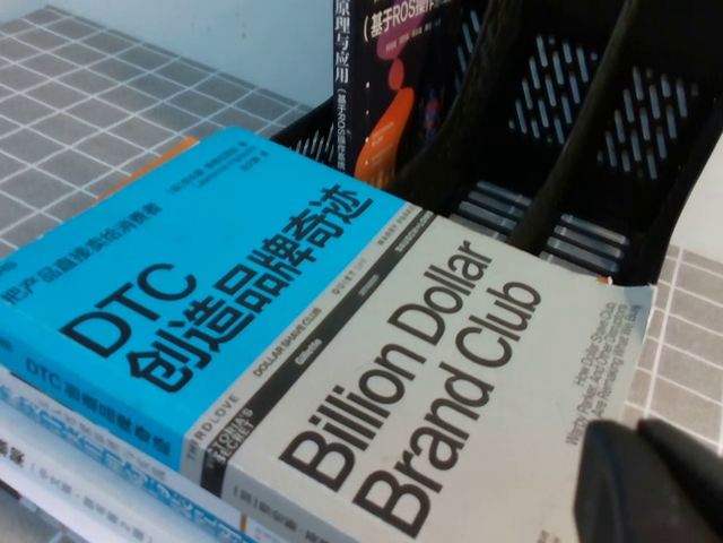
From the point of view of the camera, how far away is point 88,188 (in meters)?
0.525

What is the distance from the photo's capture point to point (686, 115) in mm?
545

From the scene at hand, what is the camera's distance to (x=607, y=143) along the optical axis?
58.2 cm

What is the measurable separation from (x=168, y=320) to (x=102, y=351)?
0.088ft

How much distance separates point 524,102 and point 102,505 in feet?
1.568

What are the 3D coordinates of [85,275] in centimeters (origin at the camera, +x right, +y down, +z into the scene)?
(-10.7, -0.4, 27.0)

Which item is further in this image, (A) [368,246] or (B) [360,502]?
(A) [368,246]

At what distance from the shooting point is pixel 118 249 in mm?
284

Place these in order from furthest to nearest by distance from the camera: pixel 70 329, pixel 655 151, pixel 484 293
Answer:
1. pixel 655 151
2. pixel 484 293
3. pixel 70 329

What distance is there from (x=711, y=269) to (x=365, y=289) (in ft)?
1.404

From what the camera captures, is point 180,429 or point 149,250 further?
point 149,250

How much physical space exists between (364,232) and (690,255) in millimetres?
407

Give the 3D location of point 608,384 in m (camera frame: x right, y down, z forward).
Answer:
(0.098, 0.038, 0.271)

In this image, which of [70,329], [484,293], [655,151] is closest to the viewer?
[70,329]

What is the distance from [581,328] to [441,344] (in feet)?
0.215

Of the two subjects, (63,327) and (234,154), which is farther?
(234,154)

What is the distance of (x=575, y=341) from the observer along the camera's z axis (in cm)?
28.7

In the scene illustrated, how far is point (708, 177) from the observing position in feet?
1.881

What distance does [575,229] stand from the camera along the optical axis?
604mm

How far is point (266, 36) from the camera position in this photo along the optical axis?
67.0cm

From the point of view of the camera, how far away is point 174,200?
0.314 m

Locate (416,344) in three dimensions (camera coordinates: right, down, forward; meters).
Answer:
(0.023, 0.023, 0.271)

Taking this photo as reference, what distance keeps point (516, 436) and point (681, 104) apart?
0.407 meters
